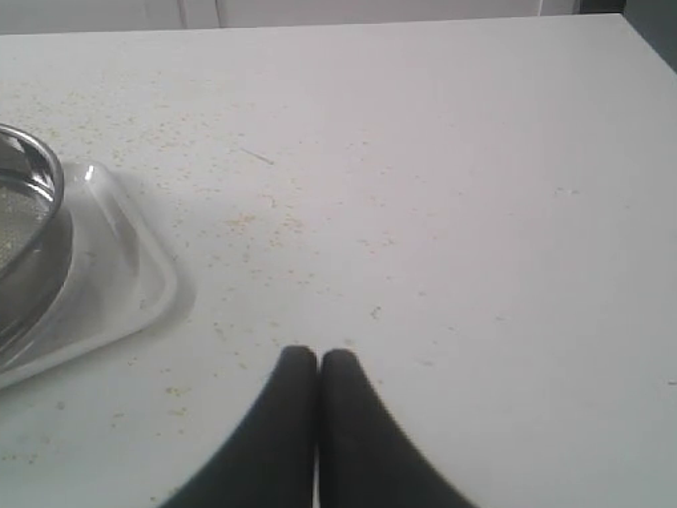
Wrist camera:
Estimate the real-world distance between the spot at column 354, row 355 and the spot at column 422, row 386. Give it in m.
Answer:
about 0.037 meters
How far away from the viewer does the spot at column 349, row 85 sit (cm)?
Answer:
about 57.3 centimeters
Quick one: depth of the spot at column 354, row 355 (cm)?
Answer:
about 33.0 centimeters
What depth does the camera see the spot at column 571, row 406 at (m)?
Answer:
about 0.303 meters
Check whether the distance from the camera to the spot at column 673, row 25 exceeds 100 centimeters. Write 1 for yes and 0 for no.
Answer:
0
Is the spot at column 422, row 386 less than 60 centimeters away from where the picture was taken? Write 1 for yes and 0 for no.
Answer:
1
